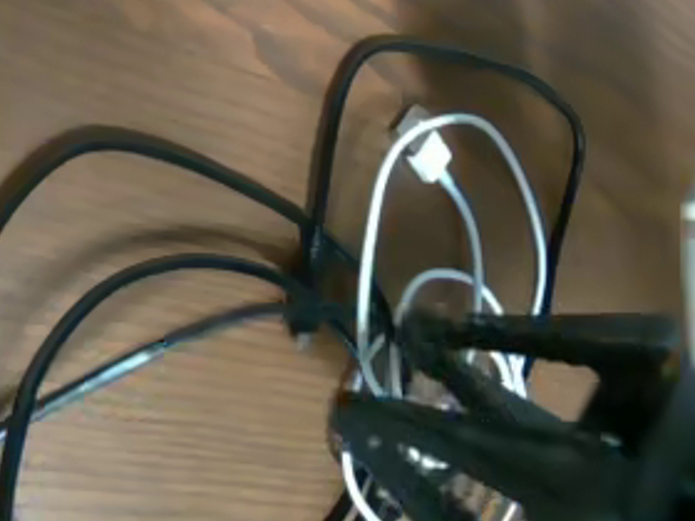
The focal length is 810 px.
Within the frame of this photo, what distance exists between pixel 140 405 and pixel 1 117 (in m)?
0.09

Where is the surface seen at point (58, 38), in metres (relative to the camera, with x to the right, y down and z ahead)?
(-0.077, -0.059, 0.209)

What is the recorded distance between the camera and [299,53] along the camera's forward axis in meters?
0.26

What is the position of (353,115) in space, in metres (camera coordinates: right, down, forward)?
(0.001, -0.048, 0.277)

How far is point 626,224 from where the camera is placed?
1.268 feet

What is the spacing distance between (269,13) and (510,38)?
4.38 inches

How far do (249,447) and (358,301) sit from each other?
62 millimetres

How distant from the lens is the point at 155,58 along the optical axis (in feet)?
0.75

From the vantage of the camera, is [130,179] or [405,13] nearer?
[130,179]

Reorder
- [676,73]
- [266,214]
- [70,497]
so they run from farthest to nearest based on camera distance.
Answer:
[676,73] > [266,214] > [70,497]

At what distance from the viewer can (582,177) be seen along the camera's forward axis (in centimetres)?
36.1

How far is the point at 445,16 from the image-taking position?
300mm

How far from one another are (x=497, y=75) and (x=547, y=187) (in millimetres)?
54

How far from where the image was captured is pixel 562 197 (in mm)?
354

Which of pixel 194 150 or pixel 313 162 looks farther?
pixel 313 162

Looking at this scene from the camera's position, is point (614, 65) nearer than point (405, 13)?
No

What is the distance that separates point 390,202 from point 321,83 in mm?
51

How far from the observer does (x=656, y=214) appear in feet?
1.32

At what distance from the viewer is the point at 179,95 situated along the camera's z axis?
234 millimetres

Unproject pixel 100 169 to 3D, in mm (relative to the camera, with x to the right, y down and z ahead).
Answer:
(-69, -25, 220)

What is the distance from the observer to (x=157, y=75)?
22.9 centimetres

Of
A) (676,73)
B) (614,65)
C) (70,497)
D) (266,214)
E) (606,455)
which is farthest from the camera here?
(676,73)

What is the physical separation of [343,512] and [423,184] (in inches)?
4.83
